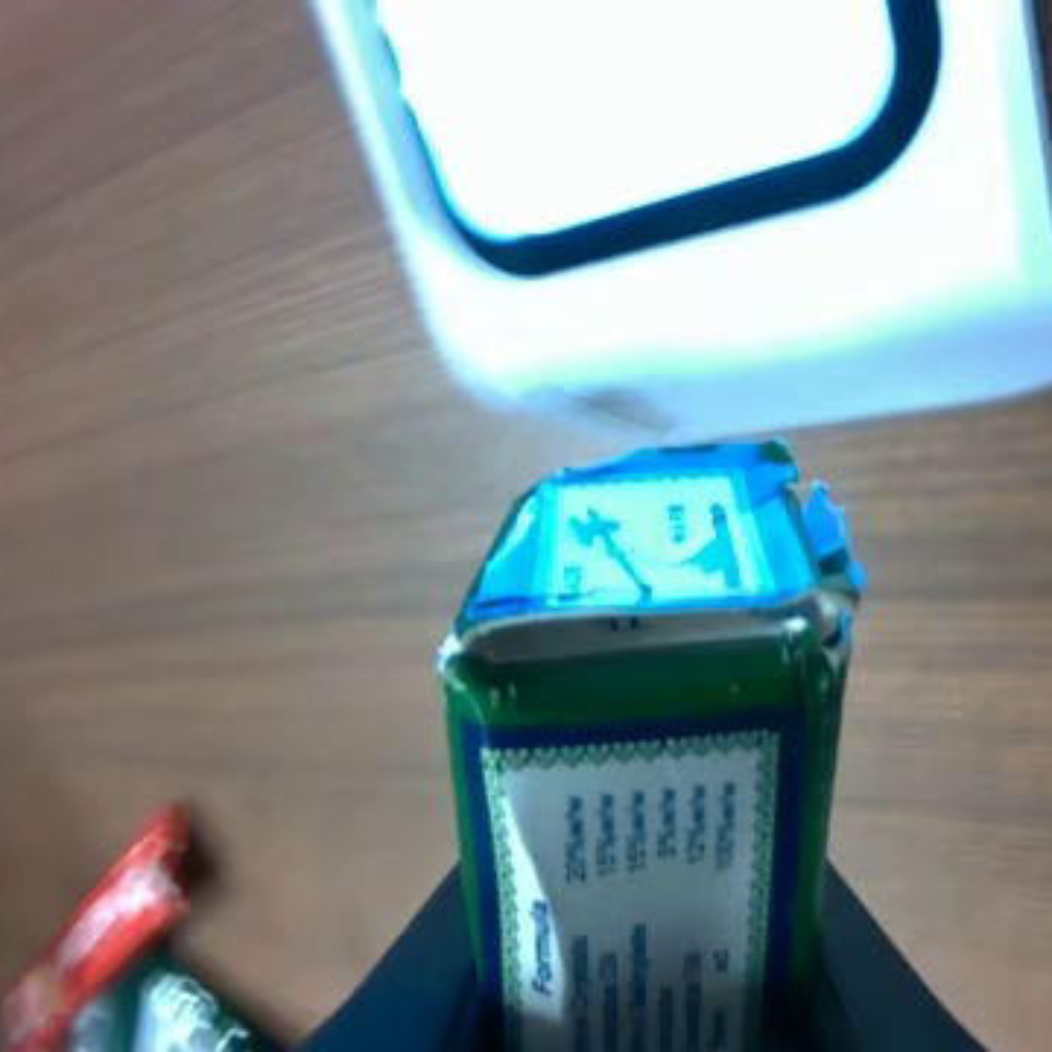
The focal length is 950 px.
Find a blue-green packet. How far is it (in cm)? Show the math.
Location: (647, 647)
Edge pixels: (451, 746), (834, 746)
Span in the image = 834 - 451 = 383 px
Physical span: about 2.4 cm
Depth = focal length * physical span / span in the image = 950 * 2.4 / 383 = 6.0 cm
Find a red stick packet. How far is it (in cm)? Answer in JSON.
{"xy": [135, 904], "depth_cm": 29.6}
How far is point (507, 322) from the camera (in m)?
0.143
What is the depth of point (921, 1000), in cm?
6.1
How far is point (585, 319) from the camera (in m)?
0.136
